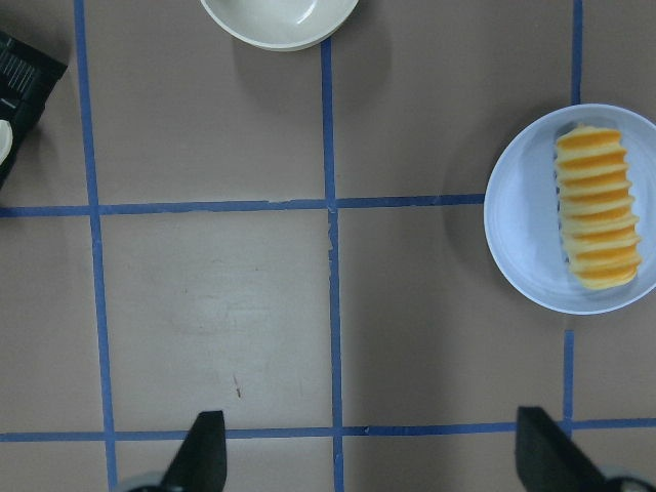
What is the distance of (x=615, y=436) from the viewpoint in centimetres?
50.0

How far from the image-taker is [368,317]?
0.489 m

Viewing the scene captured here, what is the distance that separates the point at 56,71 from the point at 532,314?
53.2cm

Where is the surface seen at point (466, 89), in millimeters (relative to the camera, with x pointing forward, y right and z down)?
(466, 133, -155)

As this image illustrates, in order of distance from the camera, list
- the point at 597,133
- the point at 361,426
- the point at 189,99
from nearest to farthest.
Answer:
the point at 597,133 < the point at 189,99 < the point at 361,426

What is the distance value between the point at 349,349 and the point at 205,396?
0.159 m

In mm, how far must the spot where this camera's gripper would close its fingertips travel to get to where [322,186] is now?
338

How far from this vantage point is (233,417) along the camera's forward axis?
0.501m

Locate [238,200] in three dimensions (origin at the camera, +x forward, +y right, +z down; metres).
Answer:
(0.478, -0.093, -0.048)

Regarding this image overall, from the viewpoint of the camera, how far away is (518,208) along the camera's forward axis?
1.554ft

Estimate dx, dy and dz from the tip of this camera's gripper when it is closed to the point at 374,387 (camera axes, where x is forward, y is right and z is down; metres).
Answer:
(0.336, 0.033, 0.089)

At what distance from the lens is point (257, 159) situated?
474 mm

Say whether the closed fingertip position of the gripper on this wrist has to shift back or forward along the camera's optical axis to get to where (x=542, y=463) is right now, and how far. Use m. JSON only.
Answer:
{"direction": "back", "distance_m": 0.034}

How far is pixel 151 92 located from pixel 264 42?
0.135 meters

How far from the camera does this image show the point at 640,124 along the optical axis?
1.467 ft

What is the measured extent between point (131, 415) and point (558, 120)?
1.713 feet

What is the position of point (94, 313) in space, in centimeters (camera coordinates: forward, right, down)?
(49.1, -24.4, 6.7)

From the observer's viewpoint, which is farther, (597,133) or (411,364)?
(411,364)

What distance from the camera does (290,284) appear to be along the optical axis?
0.486m

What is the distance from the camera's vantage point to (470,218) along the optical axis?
479mm

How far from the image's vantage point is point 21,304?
491mm

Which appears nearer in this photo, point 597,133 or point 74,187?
point 597,133

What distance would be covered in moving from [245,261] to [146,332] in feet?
0.420

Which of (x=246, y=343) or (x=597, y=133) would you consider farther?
(x=246, y=343)

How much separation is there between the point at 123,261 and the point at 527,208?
41.2 centimetres

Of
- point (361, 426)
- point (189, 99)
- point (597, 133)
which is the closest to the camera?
point (597, 133)

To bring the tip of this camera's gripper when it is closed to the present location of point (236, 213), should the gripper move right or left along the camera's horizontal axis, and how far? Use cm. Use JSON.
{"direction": "left", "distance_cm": 10.8}
